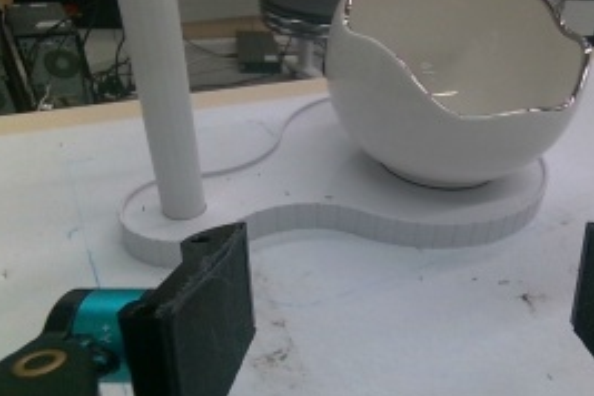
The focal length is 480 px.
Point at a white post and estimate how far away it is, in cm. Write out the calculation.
Pixel: (163, 32)
Opposite edges: (142, 102), (188, 95)
Size in the image = √((188 - 142)² + (102 - 95)²) = 47 px
Actual size ≈ 1.8 cm
Distance from the camera = focal length × actual size / size in the image = 480 × 1.8 / 47 = 18.4 cm
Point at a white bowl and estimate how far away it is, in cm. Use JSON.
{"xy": [459, 61], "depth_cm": 30.2}
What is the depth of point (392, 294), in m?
0.223
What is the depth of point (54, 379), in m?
0.059
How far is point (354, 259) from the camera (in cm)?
23.9
